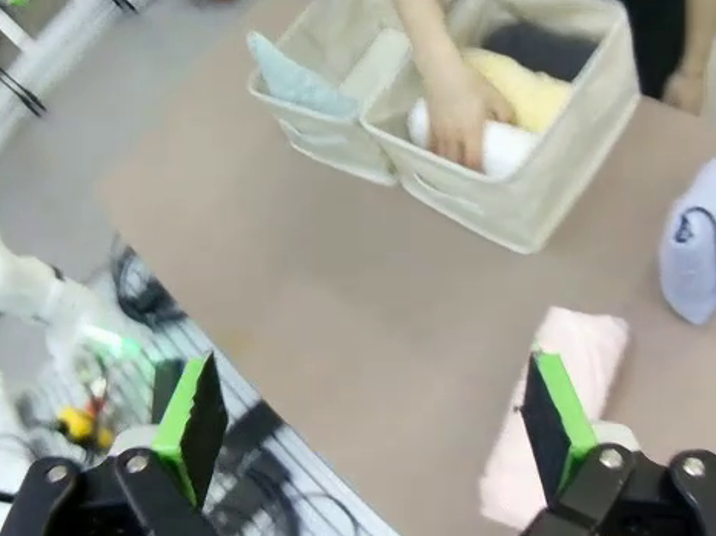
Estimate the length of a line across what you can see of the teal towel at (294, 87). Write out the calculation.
Actual size ~ 5.1 cm
Opposite edges: (285, 101), (307, 69)
Apparent size = sqrt((307 - 285)**2 + (101 - 69)**2) = 39 px
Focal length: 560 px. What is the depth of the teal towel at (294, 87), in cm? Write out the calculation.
Distance = focal length * actual size / apparent size = 560 * 5.1 / 39 = 73.2 cm
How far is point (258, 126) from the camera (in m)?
0.94
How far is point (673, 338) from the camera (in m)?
0.50
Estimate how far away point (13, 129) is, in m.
3.61
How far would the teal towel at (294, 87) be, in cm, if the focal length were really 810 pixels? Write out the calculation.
Distance = focal length * actual size / apparent size = 810 * 5.1 / 39 = 105.9 cm
